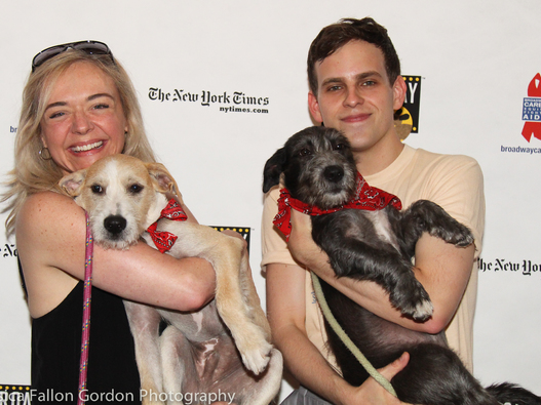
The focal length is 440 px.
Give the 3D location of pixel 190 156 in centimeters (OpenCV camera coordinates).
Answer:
(-70, -40, 387)

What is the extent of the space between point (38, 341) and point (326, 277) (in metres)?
1.61

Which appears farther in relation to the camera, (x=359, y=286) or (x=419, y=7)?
(x=419, y=7)

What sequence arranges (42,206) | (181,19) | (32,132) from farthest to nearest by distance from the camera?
(181,19) > (32,132) > (42,206)

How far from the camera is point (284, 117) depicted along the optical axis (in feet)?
12.9

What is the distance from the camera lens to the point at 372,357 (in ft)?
8.47

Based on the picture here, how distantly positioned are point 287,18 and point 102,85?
6.06 ft

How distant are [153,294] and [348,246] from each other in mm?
1132

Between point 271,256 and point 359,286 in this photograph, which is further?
point 271,256

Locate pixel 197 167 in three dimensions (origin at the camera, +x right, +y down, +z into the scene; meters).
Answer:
(-0.64, -0.31, 3.88)

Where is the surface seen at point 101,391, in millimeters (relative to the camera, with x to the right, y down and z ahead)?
(-861, 960, 2245)

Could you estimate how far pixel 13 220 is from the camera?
2.58 meters

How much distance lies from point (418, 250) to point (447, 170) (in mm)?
515

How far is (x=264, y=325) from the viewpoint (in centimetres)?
265

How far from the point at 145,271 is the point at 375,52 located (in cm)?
200

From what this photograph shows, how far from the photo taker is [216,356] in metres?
2.74

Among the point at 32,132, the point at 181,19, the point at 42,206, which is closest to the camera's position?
the point at 42,206

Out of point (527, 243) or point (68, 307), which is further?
point (527, 243)

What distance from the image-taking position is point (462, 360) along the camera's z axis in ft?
8.87

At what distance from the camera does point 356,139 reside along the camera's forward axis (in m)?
2.93

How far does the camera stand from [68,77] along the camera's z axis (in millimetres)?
2598

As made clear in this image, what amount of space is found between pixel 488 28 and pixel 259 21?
6.53 ft

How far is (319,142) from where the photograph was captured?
2897 mm
